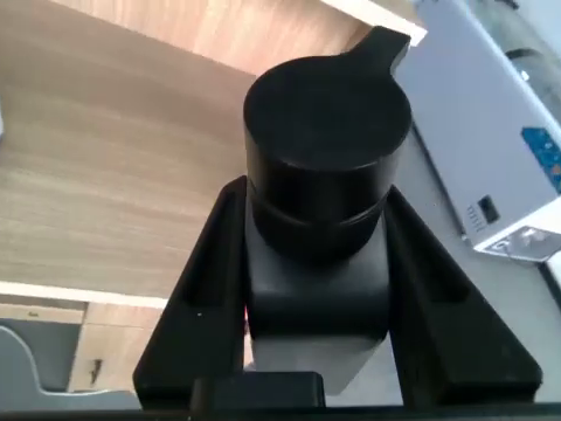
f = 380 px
Operator: Could you work out the distance between the surface at (140, 304) and the surface at (109, 255)?
Options: 0.7 centimeters | 1.5 centimeters | 3.2 centimeters | 7.0 centimeters
Robot: 7.0 centimeters
Operator: The surface at (145, 135) — depth?
Options: 57.9 centimeters | 28.2 centimeters
Robot: 57.9 centimeters
Operator: Looking at this photo, is the surface at (76, 81) or the surface at (109, 255) farther from where the picture was taken?
Options: the surface at (76, 81) | the surface at (109, 255)
Robot: the surface at (76, 81)
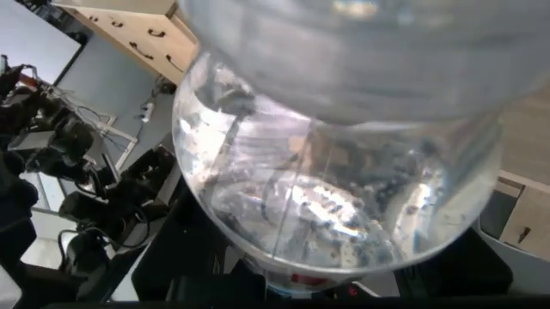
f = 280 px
Operator: The surface at (532, 161) — depth?
Options: 44.9 centimeters | 24.3 centimeters | 83.0 centimeters
Robot: 44.9 centimeters
